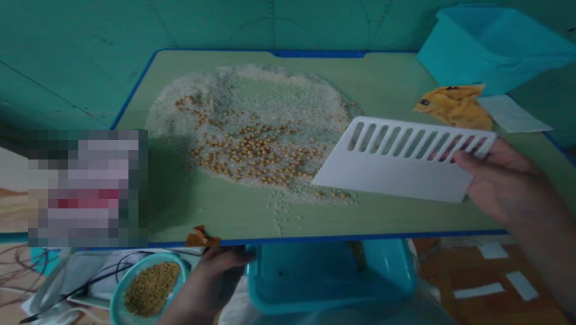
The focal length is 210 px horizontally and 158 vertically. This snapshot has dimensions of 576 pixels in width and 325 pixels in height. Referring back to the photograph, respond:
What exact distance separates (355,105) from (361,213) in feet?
0.696

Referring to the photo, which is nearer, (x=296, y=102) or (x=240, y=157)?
(x=240, y=157)

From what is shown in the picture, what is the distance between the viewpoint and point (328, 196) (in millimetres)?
255

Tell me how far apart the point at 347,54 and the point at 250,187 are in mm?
392

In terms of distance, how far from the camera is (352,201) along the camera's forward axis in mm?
253

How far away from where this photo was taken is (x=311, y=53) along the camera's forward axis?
1.303ft

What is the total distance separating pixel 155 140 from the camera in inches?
11.17

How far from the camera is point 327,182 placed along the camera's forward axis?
248mm

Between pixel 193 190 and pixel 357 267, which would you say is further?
pixel 357 267

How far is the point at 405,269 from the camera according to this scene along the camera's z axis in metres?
0.265

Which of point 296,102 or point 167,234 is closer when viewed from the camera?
point 167,234

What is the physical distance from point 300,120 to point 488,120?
27.9 centimetres

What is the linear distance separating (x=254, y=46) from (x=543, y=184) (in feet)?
1.601

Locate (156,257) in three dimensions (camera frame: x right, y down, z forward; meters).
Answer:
(-0.433, 0.412, 0.745)

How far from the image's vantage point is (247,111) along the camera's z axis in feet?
1.011

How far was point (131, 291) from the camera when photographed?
696mm

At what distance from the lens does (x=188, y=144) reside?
0.279 metres

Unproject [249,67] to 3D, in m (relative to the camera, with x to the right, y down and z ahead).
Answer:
(-0.070, -0.231, 0.362)

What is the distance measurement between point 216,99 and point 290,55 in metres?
0.208

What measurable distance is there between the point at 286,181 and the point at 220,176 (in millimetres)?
81

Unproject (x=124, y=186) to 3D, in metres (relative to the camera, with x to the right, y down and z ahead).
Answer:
(-0.180, 0.034, 0.238)
